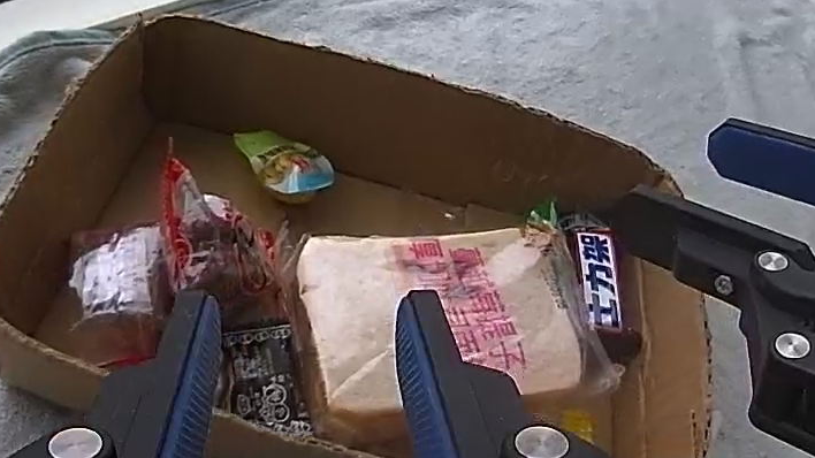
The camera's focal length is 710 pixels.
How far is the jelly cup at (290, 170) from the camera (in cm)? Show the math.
Real size ≈ 4.4 cm
Opposite edges: (234, 142), (326, 188)
Size in pixels = √((326 − 234)² + (188 − 142)²) = 103 px
Depth = focal length × real size / size in pixels = 710 × 4.4 / 103 = 30.3 cm
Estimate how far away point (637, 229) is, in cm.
14.9
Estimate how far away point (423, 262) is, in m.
0.264
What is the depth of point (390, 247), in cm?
27.1
